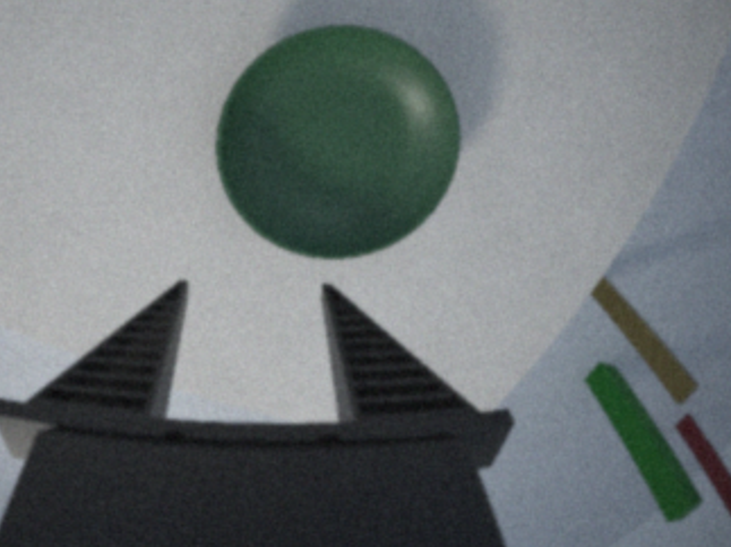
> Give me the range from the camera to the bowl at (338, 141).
About 272 millimeters.
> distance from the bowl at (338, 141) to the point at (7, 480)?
About 2670 millimeters.
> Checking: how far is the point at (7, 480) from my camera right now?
About 1849 millimeters.
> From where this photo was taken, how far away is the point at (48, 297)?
About 298 millimeters.
